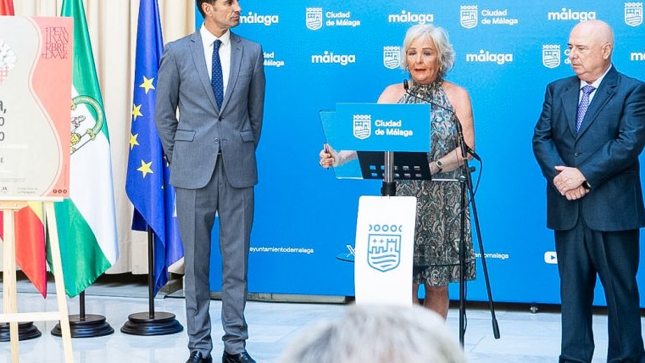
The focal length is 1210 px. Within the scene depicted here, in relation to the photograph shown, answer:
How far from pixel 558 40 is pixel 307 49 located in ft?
5.14

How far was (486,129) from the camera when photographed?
289 inches

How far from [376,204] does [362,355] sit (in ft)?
10.8

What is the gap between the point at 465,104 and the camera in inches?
209

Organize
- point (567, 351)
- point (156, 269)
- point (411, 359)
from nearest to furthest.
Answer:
1. point (411, 359)
2. point (567, 351)
3. point (156, 269)

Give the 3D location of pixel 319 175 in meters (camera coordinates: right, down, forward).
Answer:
(-0.01, -0.03, 7.63)

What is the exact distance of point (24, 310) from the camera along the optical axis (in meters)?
7.64

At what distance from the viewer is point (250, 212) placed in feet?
19.0

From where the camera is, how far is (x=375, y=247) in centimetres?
455

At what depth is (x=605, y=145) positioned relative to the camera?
5121 mm

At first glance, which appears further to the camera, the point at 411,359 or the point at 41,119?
the point at 41,119

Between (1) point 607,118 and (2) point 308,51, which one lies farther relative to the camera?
(2) point 308,51

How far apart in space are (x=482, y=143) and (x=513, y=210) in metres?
0.45

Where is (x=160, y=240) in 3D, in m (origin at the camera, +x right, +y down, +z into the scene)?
(-0.90, 0.33, 6.83)

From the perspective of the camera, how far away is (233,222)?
5.73m

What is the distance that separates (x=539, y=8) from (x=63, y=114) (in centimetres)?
305

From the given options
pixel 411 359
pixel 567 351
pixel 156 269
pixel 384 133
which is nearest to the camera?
pixel 411 359

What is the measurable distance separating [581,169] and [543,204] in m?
2.12

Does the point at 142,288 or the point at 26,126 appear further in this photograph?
the point at 142,288

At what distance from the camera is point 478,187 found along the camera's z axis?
7293mm

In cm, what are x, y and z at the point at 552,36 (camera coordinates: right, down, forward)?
(137, -87, 717)

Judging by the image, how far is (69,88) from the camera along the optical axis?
18.0 feet

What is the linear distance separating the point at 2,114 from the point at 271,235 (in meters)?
2.58
